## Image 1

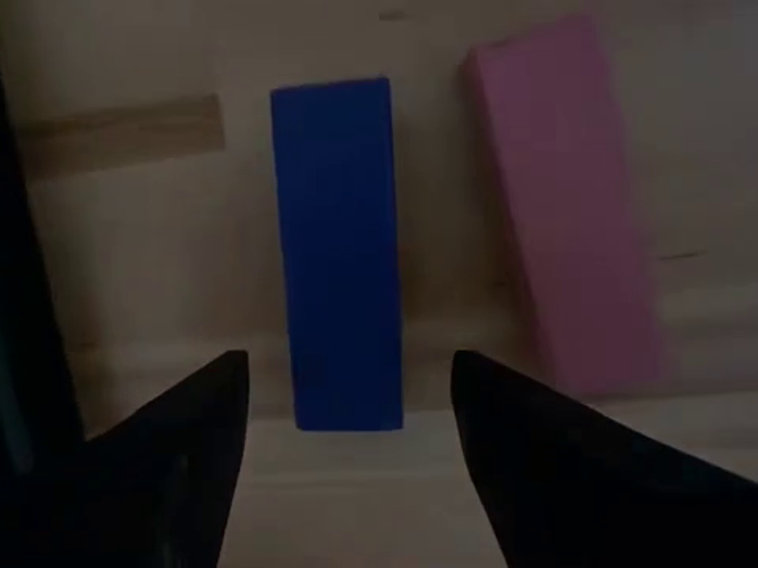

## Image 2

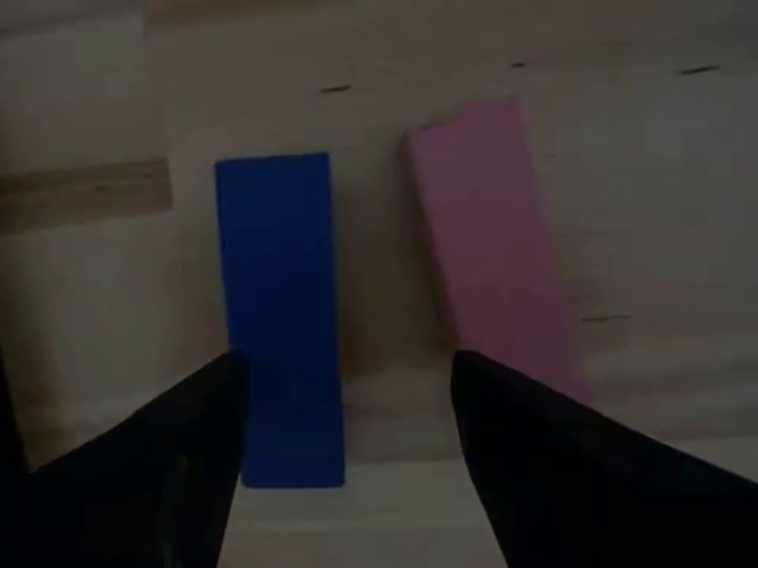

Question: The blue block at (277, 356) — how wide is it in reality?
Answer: 2.4 centimetres

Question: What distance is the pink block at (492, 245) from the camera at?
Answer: 11.2 centimetres

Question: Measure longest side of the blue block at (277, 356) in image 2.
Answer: 7.6 centimetres

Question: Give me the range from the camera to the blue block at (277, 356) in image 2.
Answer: 11.5 centimetres

